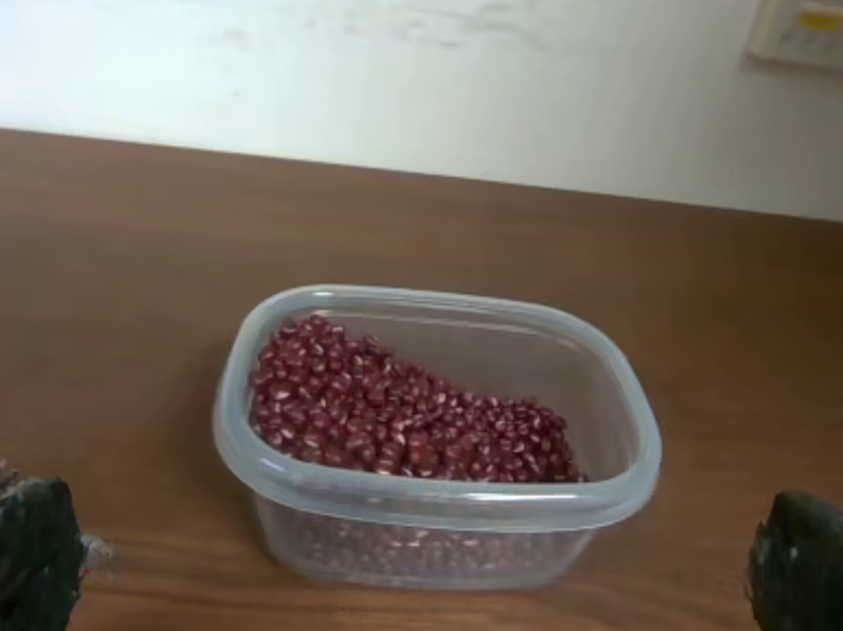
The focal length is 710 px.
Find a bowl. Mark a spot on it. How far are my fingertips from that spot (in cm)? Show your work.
Where the fingertips would meet: pixel (424, 520), depth ~ 9.5 cm
Bowl: pixel (361, 527), depth ~ 24.4 cm
Forward = object depth - fingertip depth = 24.4 - 9.5 = 14.9 cm
Right of the fingertips ~ -2.2 cm
Down from the fingertips ~ 5.7 cm
Distance = sqrt(forward**2 + right**2 + down**2) = sqrt(14.9**2 + (-2.2)**2 + 5.7**2) = 16.1 cm
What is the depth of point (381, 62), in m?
0.586
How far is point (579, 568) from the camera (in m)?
0.296
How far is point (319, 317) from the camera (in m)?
0.307
